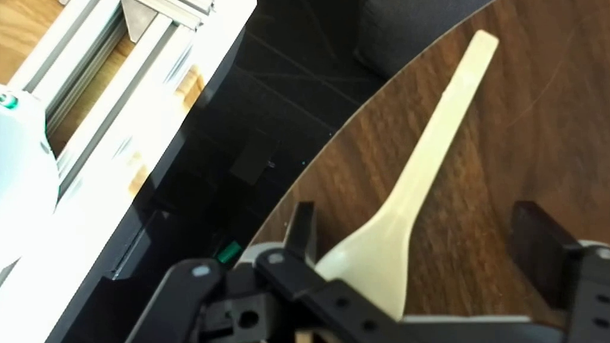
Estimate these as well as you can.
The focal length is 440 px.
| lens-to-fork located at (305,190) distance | Not in view. |
| 3D distance between the point at (385,67) and the point at (154,114) | 0.909 m. |
| line length the point at (436,55) to the point at (36,199) | 0.331 m. |
| spoon (x, y) | (422,170) |
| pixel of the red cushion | No red cushion in view. |
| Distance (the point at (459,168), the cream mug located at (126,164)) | No cream mug in this image. |
